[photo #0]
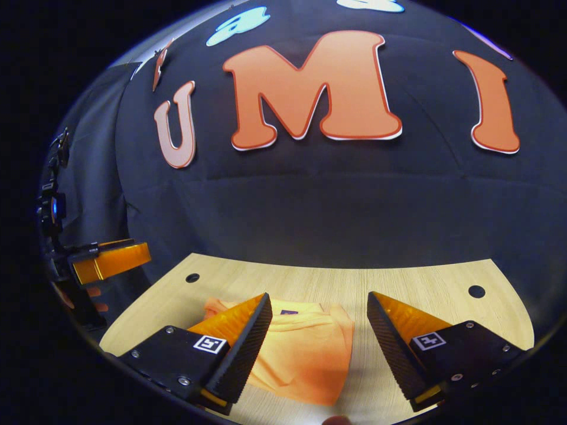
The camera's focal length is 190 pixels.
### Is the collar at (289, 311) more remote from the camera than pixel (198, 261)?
No

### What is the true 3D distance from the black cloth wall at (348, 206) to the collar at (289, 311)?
Straight-line distance, the black cloth wall at (348, 206) to the collar at (289, 311): 0.295 m.

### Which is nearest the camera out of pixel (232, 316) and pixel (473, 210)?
Looking at pixel (232, 316) and pixel (473, 210), the camera sits closer to pixel (232, 316).

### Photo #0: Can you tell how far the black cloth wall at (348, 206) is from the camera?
The black cloth wall at (348, 206) has a depth from the camera of 0.387 m.

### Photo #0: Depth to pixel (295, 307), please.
The camera is separated from pixel (295, 307) by 0.374 m.

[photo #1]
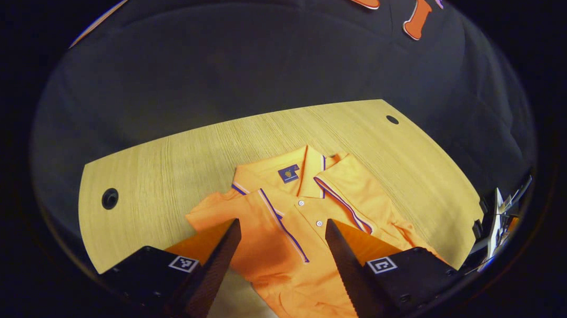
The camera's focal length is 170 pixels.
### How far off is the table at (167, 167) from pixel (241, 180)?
Straight-line distance, pixel (241, 180) to the table at (167, 167): 0.162 m.

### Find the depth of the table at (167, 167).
The camera's distance to the table at (167, 167) comes out to 0.280 m.

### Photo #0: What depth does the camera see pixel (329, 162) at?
The camera sees pixel (329, 162) at a depth of 0.353 m.

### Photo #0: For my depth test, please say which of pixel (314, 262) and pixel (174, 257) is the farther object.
Between pixel (174, 257) and pixel (314, 262), the one that lies farther from the camera is pixel (174, 257).

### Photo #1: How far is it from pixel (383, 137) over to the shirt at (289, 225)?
Measured in 3D, the distance from pixel (383, 137) to the shirt at (289, 225) is 0.380 m.

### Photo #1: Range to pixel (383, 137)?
Relative to the camera, pixel (383, 137) sits at a depth of 0.419 m.

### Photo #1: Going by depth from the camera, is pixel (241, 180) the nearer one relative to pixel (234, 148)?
Yes

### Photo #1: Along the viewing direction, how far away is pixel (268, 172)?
Seen from the camera, pixel (268, 172) lies at a depth of 0.299 m.

